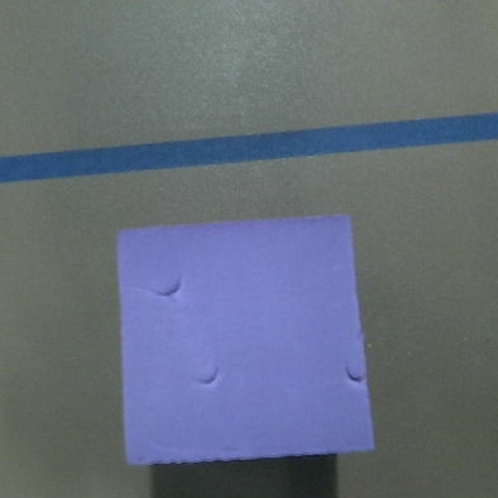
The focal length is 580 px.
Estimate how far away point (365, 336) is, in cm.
20.4
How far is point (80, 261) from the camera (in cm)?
21.2
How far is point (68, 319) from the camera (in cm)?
20.9
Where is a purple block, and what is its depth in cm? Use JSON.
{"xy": [244, 367], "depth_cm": 14.5}
